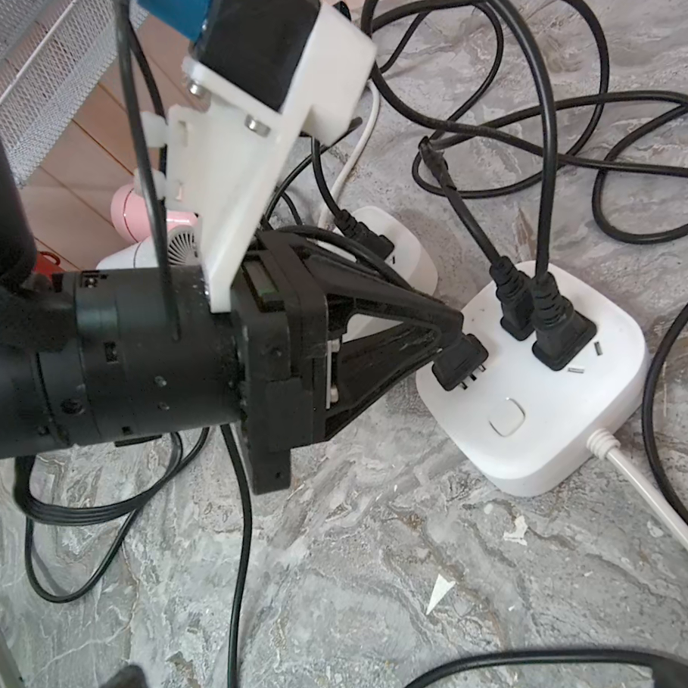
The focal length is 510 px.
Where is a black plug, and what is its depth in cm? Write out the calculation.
Position in the image: (471, 356)
Opposite edges: (437, 379), (481, 342)
Size in pixels = sqrt((481 - 437)^2 + (379 - 342)^2) = 57 px
True size ≈ 2.8 cm
Distance = focal length * true size / size in pixels = 510 * 2.8 / 57 = 25.1 cm
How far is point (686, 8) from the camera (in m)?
0.34
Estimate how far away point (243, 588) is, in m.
0.33
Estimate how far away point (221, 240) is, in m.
0.16
